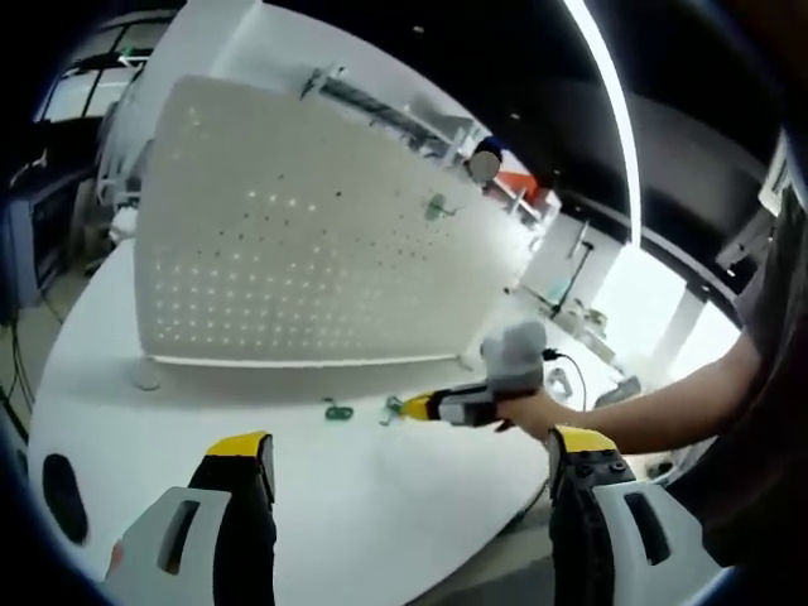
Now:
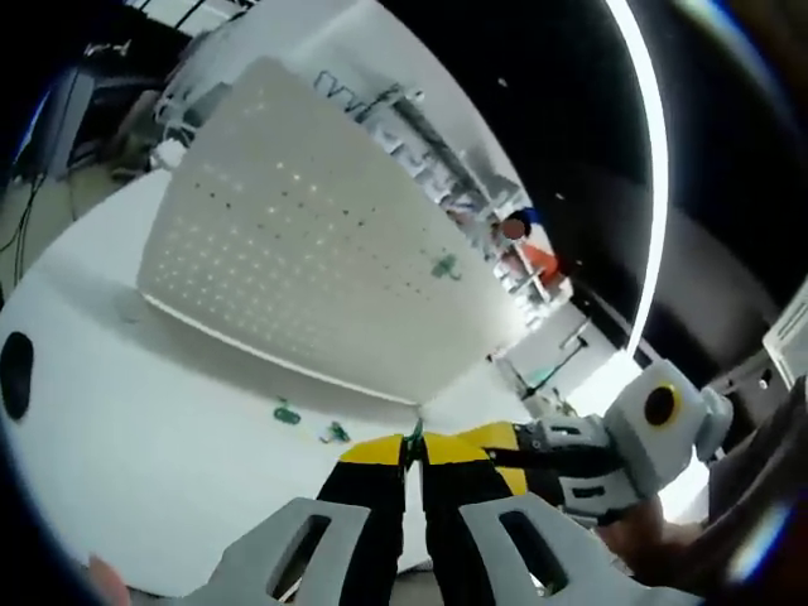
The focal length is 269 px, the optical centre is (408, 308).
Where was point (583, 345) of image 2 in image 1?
[590, 249]
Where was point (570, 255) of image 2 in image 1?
[545, 168]
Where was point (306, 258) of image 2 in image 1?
[297, 249]
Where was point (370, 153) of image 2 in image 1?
[325, 119]
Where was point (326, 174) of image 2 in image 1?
[286, 159]
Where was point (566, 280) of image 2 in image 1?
[550, 194]
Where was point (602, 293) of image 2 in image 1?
[590, 194]
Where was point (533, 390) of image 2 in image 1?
[558, 307]
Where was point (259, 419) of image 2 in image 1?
[313, 427]
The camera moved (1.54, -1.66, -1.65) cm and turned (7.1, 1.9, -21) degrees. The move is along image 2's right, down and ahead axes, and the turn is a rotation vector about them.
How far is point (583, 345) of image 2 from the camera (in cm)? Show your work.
Match in image 1: (590, 249)
Lens distortion: too large to triangulate
Depth ≈ 196.2 cm
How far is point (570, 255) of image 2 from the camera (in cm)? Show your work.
Match in image 1: (545, 168)
Lens distortion: too large to triangulate
Depth ≈ 385.2 cm
